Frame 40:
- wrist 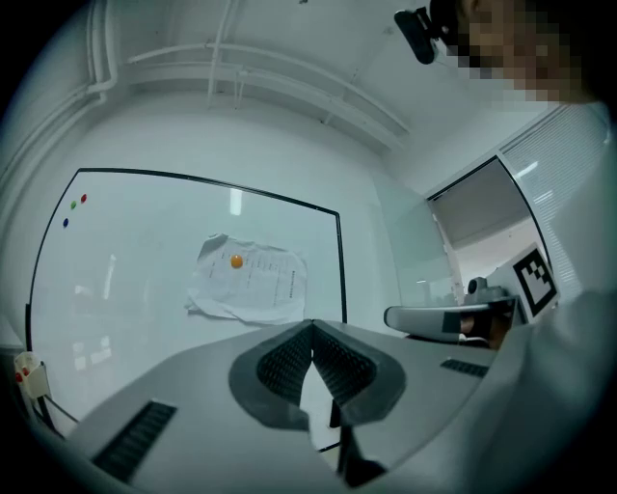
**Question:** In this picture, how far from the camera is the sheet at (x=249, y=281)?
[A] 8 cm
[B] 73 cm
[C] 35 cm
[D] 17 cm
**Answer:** C

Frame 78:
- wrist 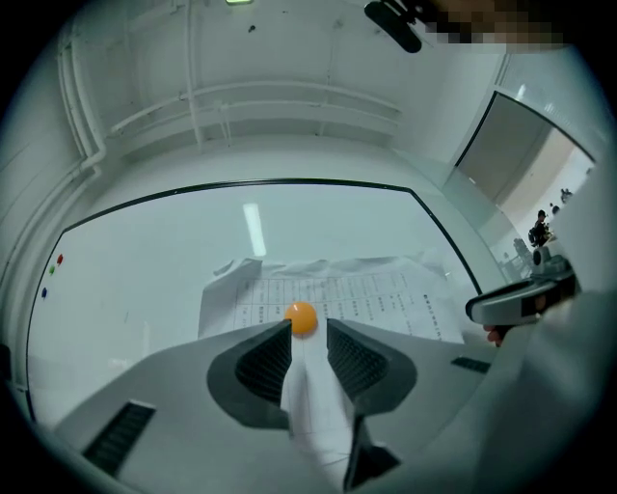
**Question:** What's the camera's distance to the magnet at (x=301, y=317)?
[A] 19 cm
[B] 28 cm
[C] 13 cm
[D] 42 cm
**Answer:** C

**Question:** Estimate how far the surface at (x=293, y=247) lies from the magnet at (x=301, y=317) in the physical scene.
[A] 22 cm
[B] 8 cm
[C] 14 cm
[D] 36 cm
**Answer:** B

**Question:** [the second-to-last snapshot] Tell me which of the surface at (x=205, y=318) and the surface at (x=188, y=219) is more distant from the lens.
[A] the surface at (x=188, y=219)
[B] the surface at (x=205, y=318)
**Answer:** A

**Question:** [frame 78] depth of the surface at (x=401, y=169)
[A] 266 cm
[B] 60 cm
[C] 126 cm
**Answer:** C

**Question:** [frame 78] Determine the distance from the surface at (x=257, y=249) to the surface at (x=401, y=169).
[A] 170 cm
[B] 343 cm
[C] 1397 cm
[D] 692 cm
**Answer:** A

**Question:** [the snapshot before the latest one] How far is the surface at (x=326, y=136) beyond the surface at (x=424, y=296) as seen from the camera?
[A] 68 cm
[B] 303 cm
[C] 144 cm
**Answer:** A

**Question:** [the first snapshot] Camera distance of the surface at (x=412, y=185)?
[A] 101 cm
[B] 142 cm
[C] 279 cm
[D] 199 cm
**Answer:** B

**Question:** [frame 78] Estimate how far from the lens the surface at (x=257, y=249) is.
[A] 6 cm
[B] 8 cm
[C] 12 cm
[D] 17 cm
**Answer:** D

